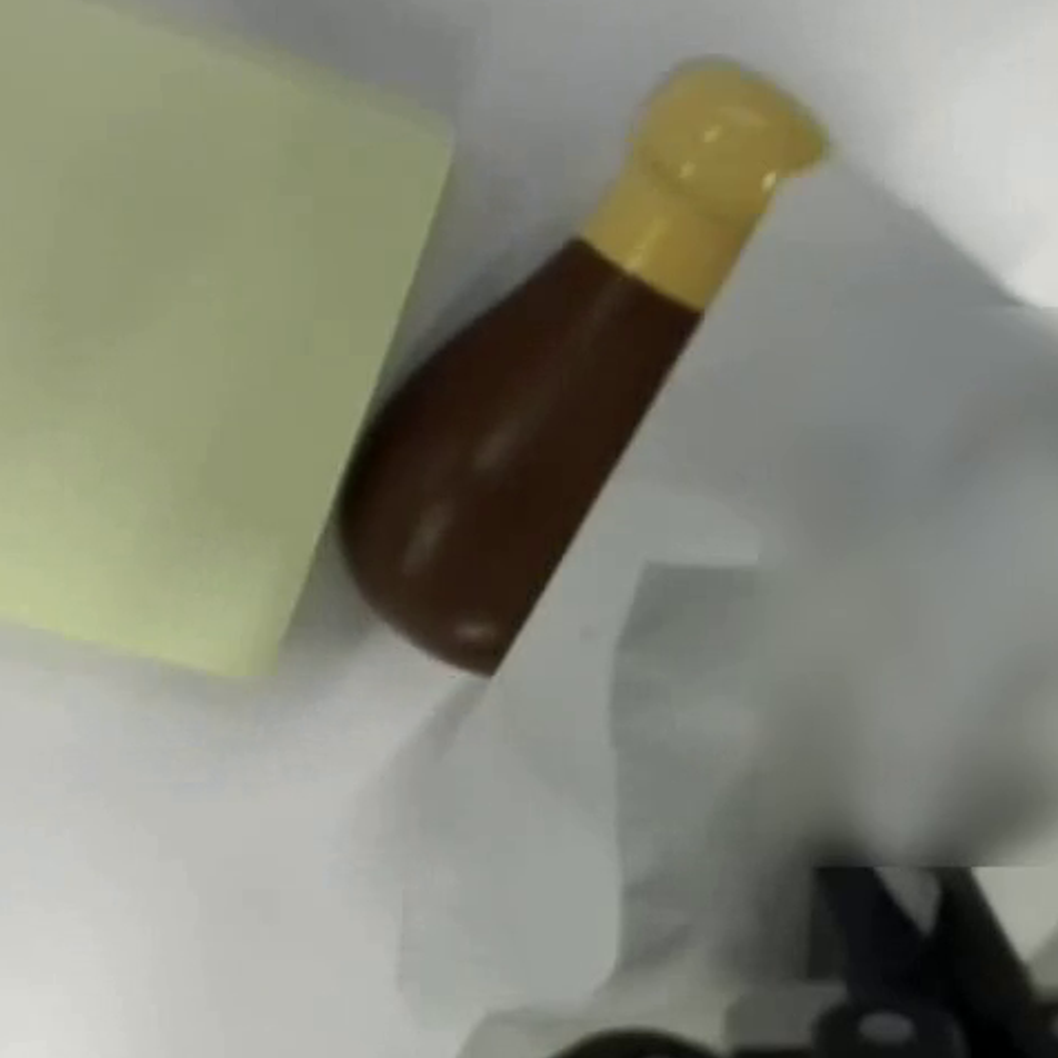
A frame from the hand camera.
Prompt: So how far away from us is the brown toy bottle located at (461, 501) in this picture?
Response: 20.7 cm

